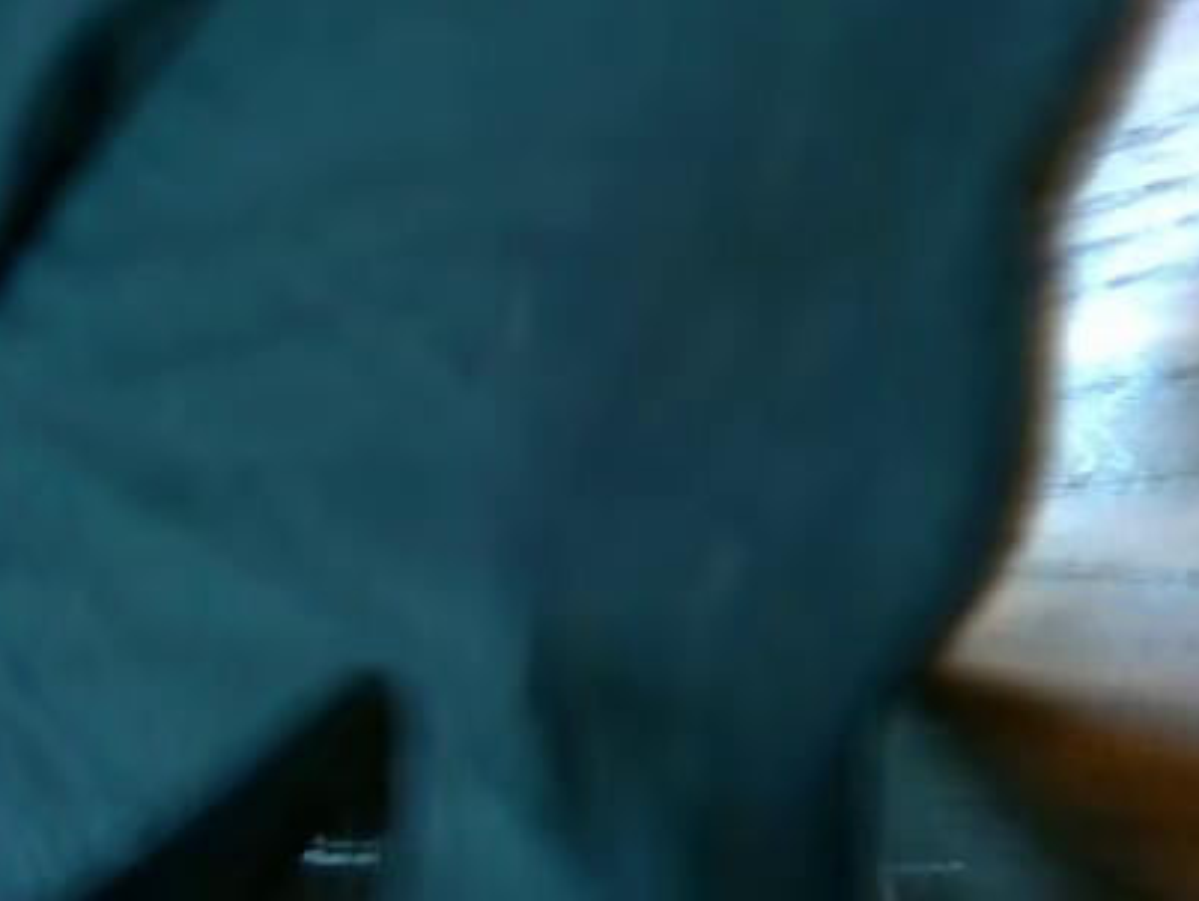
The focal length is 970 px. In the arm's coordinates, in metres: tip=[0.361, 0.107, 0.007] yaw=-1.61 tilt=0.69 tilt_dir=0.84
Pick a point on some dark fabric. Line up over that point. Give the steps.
Dark fabric: at (383, 287)
Where the gripper would land: (731, 655)
Offset right in the image ≈ -0.061 m
Offset up in the image ≈ 0.045 m
Image right, in the arm's axes = (cos(yaw), sin(yaw)) = (cos(-1.61), sin(-1.61)) = (-0.039, -0.999)
Image up, in the arm's axes = (-sin(yaw), cos(yaw)) = (0.999, -0.039)
Move = offset right × image right + offset up × image up = -0.061 × (-0.039, -0.999) + 0.045 × (0.999, -0.039) = (0.047, 0.059) m
Target = tip + move = (0.361, 0.107) + (0.047, 0.059) = (0.408, 0.166) m
Length of the move = √(0.047² + 0.059²) = 0.075 m
Lined up before moving (within 0.02 m)? 0.075 ≥ 0.02, so no
